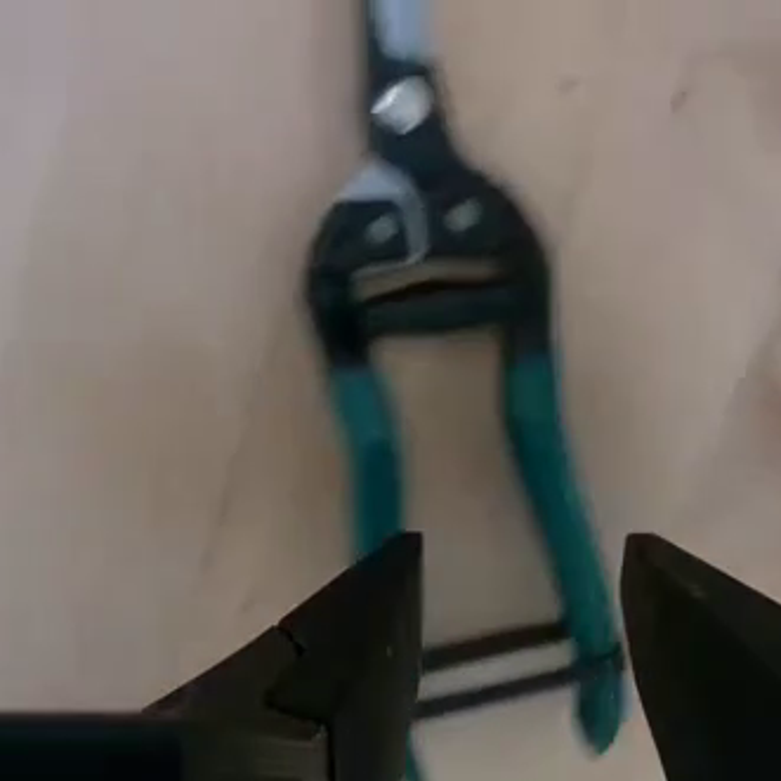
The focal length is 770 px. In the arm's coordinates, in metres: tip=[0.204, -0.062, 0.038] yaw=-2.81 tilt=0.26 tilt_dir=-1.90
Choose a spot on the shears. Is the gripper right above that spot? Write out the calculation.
Shears: at (532, 421)
Where the gripper would land: (457, 484)
Gap right in the image ≈ 0.015 m
Gap up in the image ≈ 0.014 m
Image right, in the arm's axes = (cos(yaw), sin(yaw)) = (cos(-2.81), sin(-2.81)) = (-0.946, -0.326)
Image up, in the arm's axes = (-sin(yaw), cos(yaw)) = (0.326, -0.946)
Move = gap right · image right + gap up · image up = 0.015 · (-0.946, -0.326) + 0.014 · (0.326, -0.946) = (-0.010, -0.018) m
Target = tip + move = (0.204, -0.062) + (-0.010, -0.018) = (0.194, -0.080) m
Distance to move = √((-0.010)² + (-0.018)²) = 0.021 m
Lined up (within 0.02 m)? 0.021 ≥ 0.02, so no
